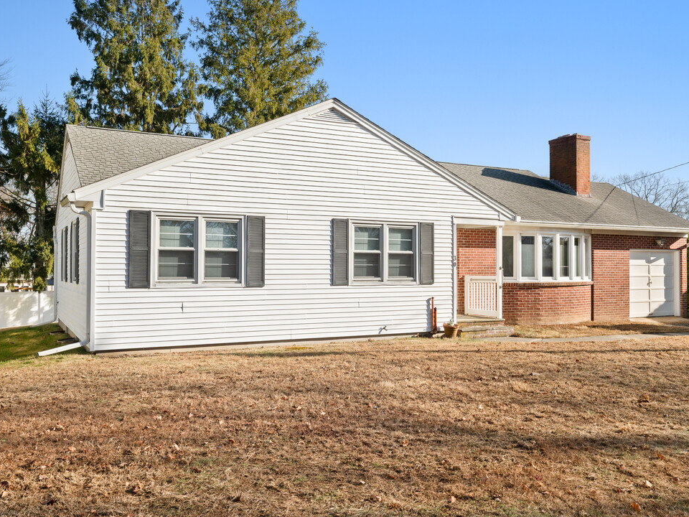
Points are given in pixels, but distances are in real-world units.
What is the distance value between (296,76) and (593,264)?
1861cm

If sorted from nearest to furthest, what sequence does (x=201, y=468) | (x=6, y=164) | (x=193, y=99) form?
1. (x=201, y=468)
2. (x=6, y=164)
3. (x=193, y=99)

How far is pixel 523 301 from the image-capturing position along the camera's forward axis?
15.2 metres

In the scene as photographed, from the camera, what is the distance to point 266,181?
11275 millimetres

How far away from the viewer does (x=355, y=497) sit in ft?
13.0

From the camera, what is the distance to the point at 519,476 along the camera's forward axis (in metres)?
4.35

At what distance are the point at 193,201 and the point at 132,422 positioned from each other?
5.55m

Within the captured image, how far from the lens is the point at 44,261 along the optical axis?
21.5 m

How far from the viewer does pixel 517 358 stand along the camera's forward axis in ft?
32.4

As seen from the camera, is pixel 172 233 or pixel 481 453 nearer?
pixel 481 453

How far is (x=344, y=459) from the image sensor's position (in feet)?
15.6

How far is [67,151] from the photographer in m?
14.3

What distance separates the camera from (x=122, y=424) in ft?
19.0

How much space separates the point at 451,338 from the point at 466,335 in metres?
0.63

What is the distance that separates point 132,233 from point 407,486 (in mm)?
7614

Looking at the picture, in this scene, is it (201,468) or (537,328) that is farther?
(537,328)

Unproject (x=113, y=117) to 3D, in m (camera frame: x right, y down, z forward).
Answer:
(-10.43, -6.36, 25.08)

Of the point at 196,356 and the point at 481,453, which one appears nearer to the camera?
the point at 481,453

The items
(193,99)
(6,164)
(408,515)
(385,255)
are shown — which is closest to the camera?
(408,515)

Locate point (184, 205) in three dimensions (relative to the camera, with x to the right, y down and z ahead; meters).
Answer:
(-3.03, -1.00, 10.55)

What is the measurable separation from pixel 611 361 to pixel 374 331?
4.82m

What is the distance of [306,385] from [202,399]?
1.44m

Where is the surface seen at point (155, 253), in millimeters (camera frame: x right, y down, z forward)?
(-3501, -86, 10289)
